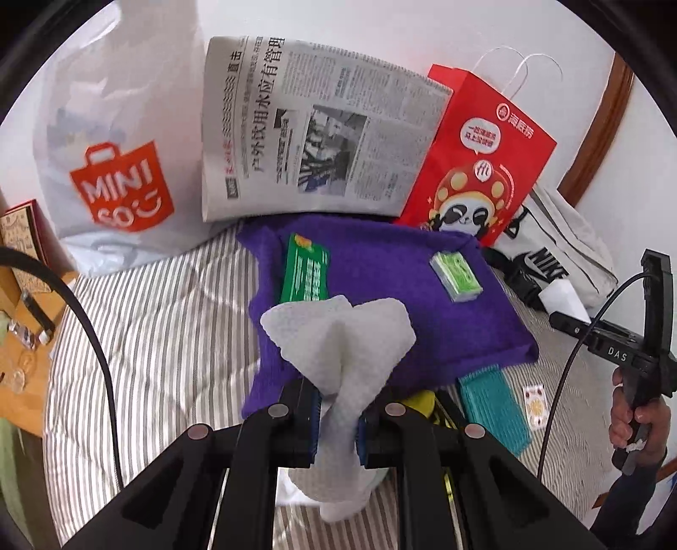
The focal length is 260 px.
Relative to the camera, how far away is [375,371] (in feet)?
0.31

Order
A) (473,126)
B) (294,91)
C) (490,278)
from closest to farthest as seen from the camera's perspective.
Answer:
(294,91)
(473,126)
(490,278)

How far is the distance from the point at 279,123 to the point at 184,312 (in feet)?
0.69

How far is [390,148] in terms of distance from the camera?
0.27 metres

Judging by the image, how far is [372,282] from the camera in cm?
30.8

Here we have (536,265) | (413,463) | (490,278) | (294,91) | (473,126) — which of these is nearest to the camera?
(413,463)

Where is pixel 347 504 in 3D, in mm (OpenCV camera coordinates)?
(9, 144, 134)

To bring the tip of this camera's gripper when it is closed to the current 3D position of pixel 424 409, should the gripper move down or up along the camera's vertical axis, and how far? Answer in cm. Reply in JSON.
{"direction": "down", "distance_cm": 6.2}

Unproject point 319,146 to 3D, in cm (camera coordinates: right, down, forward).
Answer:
(-1.6, -15.8, 24.7)

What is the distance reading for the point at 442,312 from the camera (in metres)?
0.31

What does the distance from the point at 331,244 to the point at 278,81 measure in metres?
0.20

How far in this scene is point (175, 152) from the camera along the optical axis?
0.505 feet

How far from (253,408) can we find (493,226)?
0.46 meters

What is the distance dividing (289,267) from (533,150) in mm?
411

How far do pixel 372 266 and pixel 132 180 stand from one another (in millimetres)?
281

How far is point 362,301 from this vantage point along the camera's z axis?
0.28 metres

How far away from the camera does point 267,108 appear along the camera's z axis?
20.2 cm

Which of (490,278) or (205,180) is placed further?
(490,278)

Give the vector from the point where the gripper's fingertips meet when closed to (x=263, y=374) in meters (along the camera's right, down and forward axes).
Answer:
(-0.048, 0.020, 0.035)

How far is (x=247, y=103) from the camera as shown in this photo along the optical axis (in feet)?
0.62

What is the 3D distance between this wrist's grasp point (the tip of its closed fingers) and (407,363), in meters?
0.14

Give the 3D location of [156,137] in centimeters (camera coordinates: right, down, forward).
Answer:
(-12.8, -11.2, 12.8)

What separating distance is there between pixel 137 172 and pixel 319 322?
181 mm

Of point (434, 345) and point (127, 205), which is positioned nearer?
point (127, 205)

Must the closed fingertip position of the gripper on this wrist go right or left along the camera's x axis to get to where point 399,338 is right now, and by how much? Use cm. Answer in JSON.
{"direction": "right", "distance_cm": 2.6}

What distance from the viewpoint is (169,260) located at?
25.6 cm

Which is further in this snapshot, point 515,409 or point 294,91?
point 515,409
